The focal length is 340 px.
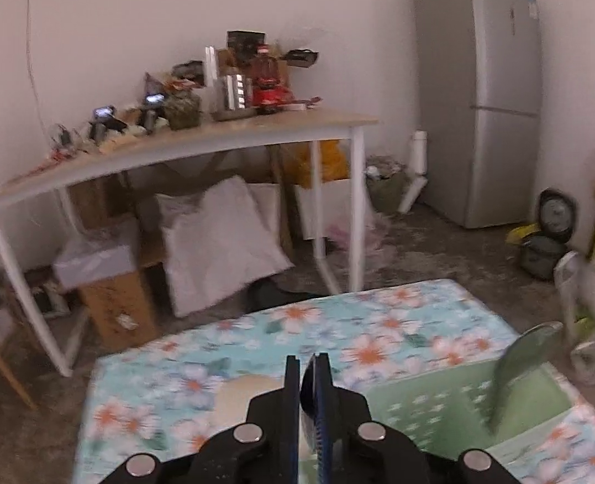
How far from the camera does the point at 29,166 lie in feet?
5.10

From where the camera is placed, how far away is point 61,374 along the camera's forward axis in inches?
38.80

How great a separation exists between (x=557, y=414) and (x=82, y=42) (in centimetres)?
242.8

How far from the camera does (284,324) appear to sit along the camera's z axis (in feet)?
1.34

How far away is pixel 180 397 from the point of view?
319mm

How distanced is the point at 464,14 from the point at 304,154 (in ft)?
4.04

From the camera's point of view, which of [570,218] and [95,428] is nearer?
[95,428]

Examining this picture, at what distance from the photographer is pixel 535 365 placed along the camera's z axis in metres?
0.17

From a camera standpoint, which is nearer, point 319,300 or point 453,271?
point 319,300

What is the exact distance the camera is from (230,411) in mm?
173

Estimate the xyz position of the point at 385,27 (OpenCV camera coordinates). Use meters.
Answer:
(0.553, -1.397, 1.820)

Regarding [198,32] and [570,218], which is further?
[198,32]

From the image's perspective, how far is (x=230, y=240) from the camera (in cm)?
138.2

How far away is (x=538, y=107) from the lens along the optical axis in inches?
62.53

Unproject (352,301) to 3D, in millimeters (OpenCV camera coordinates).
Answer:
(73, 79, 447)

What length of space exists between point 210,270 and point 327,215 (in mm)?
632

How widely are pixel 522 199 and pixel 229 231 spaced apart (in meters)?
1.77

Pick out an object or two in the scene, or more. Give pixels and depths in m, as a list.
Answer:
- cluttered white desk [188,145]: 0.768 m
- holder [430,411]: 0.200 m
- fridge [481,95]: 1.504 m
- green spoon [522,366]: 0.176 m
